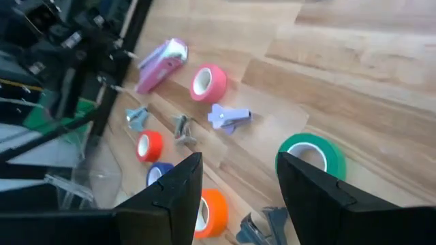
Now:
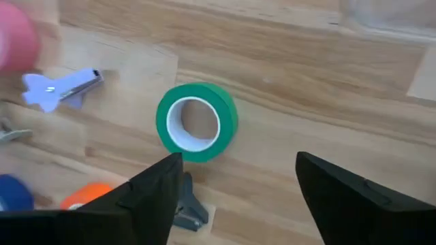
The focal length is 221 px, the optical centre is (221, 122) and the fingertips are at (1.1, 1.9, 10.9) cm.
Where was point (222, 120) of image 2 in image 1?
[328, 167]
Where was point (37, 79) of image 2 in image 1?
[218, 107]
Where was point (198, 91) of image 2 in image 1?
[316, 140]
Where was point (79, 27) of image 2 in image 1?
[251, 86]
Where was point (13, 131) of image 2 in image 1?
[190, 136]
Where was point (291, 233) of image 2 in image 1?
out of view
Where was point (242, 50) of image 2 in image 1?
[366, 121]
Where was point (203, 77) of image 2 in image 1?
[324, 135]
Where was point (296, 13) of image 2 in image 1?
[426, 99]
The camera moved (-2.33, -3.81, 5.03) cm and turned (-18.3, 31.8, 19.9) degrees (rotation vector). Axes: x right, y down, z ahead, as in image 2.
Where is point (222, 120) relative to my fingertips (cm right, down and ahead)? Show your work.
Same point in image 1: (328, 167)
Lens distortion: small
With the camera's turn undone = (328, 167) rotated by (18.3, -31.8, -19.9) degrees = (195, 79)
Shift in y = 79 - 120 = -41 px
Pixels from centre = 79 - 122 = -43 px
Depth = (focal length * move down - pixels from centre * move ahead) / shift = (221 * (-3.81) - (-43) * 5.03) / (-41) = (-842.01 - (-216.29)) / (-41) = -625.72 / (-41) = 15.3 cm
Right of the camera = (x - centre x) * depth / focal length = (222 - 221) * 15.3 / 221 = 0.1 cm
Down from the camera = (y - centre y) * depth / focal length = (120 - 122) * 15.3 / 221 = -0.1 cm
From the fingertips = (right, down, depth) - fingertips = (0.1, -0.1, 15.3) - (1.1, 1.9, 10.9) = (-1.0, -2.0, 4.4) cm
Between the fingers? no
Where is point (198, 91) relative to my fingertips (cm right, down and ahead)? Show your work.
Same point in image 1: (316, 140)
Lens distortion: small
With the camera's turn undone = (316, 140) rotated by (18.3, -31.8, -19.9) degrees = (178, 58)
Shift in y = 58 - 91 = -33 px
Pixels from centre = 58 - 122 = -64 px
Depth = (focal length * move down - pixels from centre * move ahead) / shift = (221 * (-3.81) - (-64) * 5.03) / (-33) = (-842.01 - (-321.92)) / (-33) = -520.09 / (-33) = 15.8 cm
Right of the camera = (x - centre x) * depth / focal length = (198 - 221) * 15.8 / 221 = -1.6 cm
Down from the camera = (y - centre y) * depth / focal length = (91 - 122) * 15.8 / 221 = -2.2 cm
From the fingertips = (right, down, depth) - fingertips = (-1.6, -2.2, 15.8) - (1.1, 1.9, 10.9) = (-2.7, -4.1, 4.9) cm
Between the fingers? no
